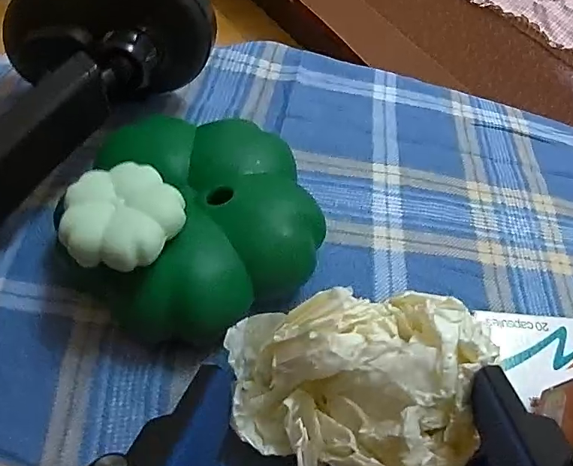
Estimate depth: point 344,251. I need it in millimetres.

177

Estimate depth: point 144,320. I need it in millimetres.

133

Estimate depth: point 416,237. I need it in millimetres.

186

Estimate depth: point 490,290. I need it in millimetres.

174

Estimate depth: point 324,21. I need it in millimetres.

1123

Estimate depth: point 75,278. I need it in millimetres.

148

